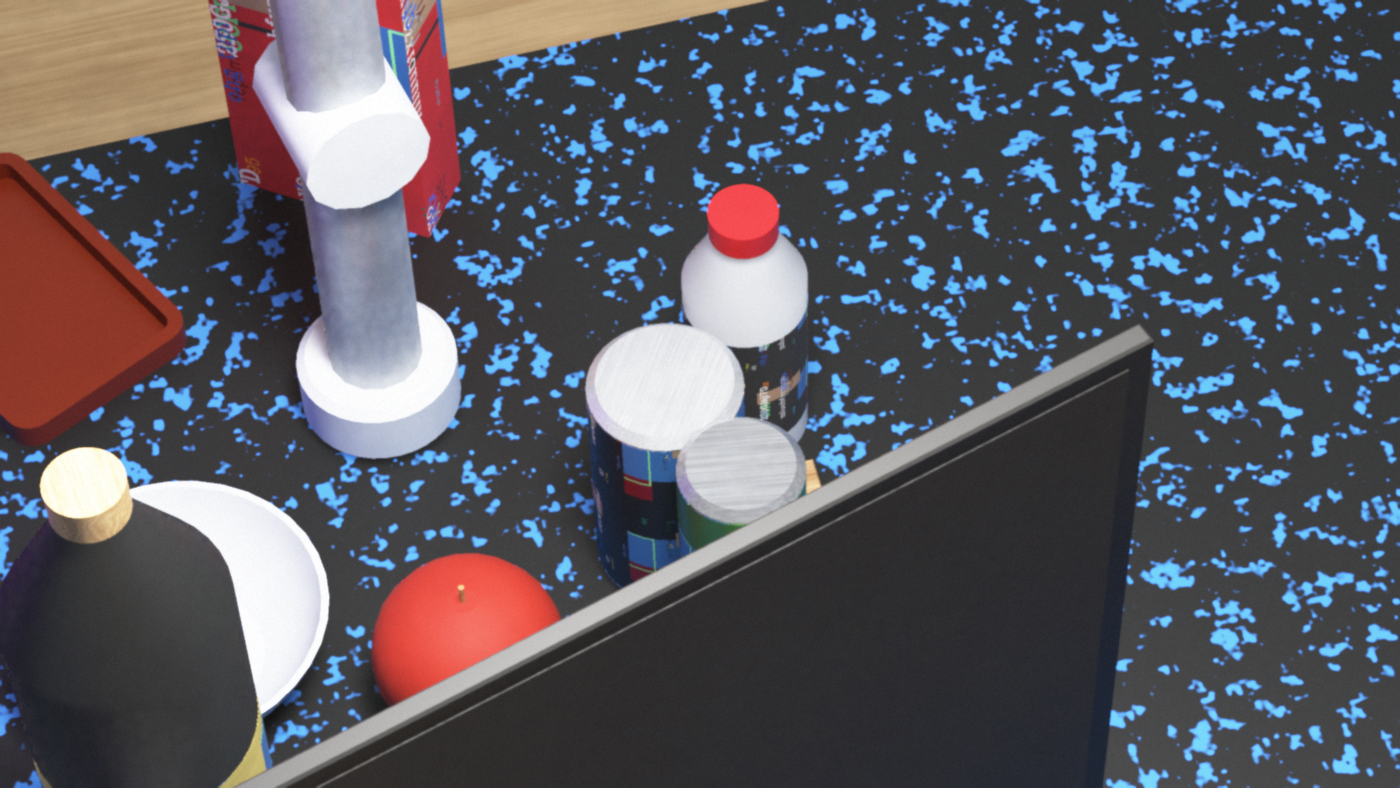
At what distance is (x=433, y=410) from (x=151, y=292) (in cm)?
15.4

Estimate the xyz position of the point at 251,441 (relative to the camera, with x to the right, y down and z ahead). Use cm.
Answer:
(-20.2, 2.1, 178.6)

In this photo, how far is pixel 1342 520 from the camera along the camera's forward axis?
5.734ft

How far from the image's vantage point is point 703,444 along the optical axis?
5.297 ft

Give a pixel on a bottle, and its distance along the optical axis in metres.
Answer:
[127,642], 1.420 metres

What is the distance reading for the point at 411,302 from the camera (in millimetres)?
1732

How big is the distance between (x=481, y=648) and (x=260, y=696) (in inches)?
4.61

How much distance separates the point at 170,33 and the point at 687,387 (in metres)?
1.266

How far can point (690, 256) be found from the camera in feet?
5.600

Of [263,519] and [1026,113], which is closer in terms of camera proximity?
[263,519]

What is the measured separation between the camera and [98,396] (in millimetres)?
1793

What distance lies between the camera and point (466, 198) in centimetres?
186.7

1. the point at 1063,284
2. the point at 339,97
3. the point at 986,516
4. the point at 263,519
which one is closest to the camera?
the point at 986,516

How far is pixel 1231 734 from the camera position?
5.524 ft

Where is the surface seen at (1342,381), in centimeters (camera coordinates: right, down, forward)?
(29.0, -0.6, 179.3)

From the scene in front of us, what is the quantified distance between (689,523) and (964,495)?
0.393 metres

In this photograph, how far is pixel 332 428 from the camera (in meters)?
1.766

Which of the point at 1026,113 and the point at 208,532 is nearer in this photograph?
the point at 208,532
